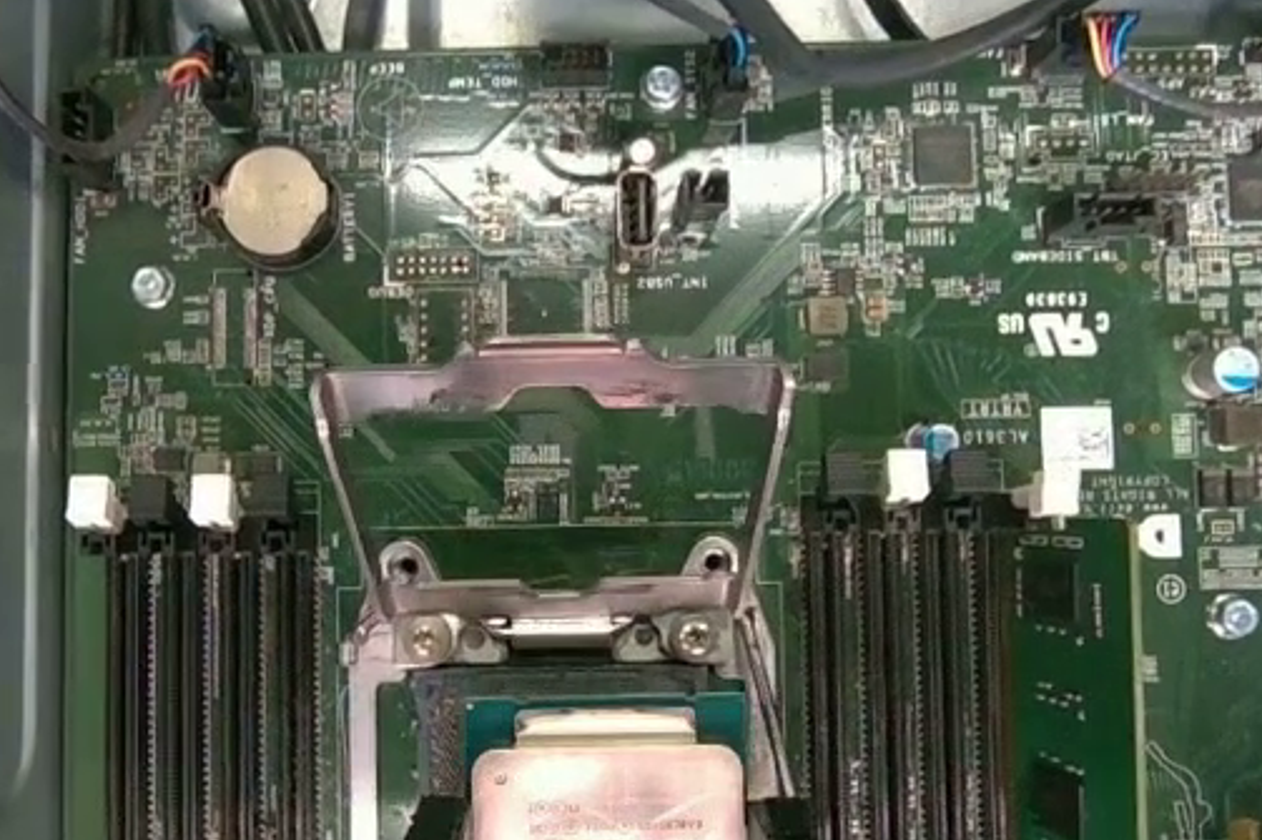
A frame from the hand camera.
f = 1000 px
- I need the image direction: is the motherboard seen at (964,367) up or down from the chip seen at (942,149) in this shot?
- Down
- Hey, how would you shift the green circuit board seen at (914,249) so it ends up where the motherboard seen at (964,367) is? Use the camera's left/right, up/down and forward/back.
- 9 mm right, 22 mm down, 2 mm back
